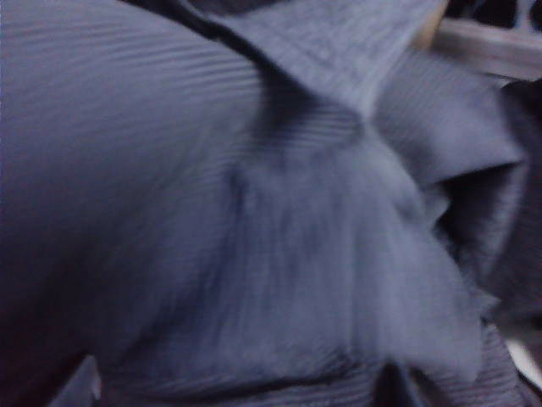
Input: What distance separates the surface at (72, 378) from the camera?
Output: ~3.2 inches
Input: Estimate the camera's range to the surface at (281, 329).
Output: ~3.7 inches
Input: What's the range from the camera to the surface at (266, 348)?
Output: ~3.6 inches
